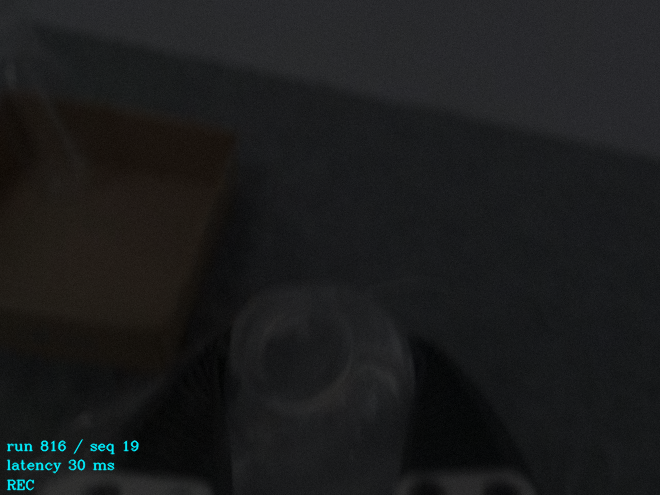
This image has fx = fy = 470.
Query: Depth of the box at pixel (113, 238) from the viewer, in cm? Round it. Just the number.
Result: 30
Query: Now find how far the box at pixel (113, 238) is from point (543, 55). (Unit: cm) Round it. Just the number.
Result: 35
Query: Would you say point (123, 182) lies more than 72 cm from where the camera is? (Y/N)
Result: N
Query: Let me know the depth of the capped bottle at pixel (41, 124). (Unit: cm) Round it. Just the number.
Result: 28
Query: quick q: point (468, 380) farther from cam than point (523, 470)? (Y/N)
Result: Y
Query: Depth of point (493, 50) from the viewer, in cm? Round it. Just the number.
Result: 37
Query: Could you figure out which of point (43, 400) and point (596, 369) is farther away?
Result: point (596, 369)
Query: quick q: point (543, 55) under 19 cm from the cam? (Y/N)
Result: N
